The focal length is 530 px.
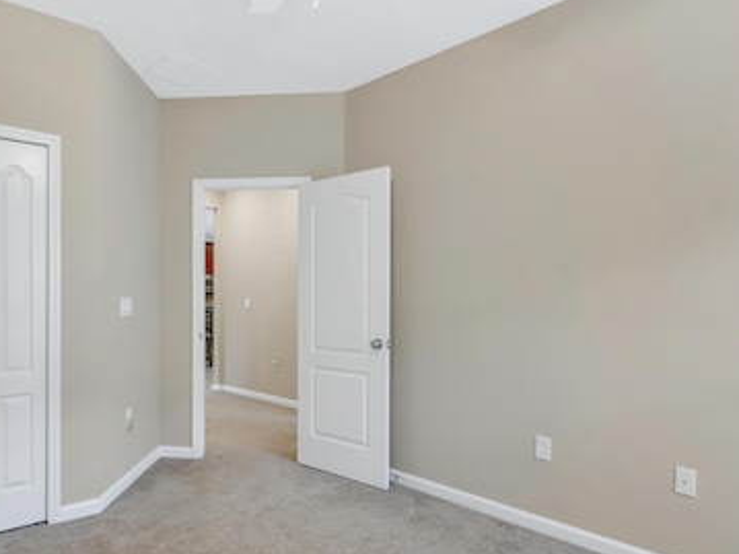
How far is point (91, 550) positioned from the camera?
2302 millimetres

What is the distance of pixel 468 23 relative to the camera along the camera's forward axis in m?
3.10

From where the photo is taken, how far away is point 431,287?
3.47 metres

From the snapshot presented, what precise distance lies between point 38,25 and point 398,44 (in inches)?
79.8

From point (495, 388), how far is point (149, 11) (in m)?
2.80

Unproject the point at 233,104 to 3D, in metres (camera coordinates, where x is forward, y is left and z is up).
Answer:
(3.83, 1.04, 1.29)

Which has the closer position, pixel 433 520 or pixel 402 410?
pixel 433 520

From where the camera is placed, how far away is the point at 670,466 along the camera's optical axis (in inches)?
103

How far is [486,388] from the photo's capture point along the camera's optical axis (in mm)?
3208

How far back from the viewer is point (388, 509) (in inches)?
122

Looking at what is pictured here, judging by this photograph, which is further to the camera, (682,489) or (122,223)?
(122,223)

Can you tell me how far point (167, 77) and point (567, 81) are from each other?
242cm

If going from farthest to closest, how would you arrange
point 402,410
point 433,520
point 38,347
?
point 402,410 → point 433,520 → point 38,347

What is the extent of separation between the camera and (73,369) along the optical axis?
2.66 metres

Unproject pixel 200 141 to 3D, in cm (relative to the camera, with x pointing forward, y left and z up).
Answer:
(381, 129, 102)

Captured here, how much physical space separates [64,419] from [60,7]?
2191 millimetres

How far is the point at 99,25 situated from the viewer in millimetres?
2724

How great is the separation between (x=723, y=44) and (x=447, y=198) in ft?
4.60

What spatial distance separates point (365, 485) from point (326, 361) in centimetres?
85

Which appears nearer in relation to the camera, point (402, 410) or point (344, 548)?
point (344, 548)

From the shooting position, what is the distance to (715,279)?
255 cm

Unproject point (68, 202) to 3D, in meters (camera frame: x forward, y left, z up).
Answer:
(2.66, 1.67, 0.41)

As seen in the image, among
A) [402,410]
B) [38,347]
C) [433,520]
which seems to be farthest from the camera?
[402,410]
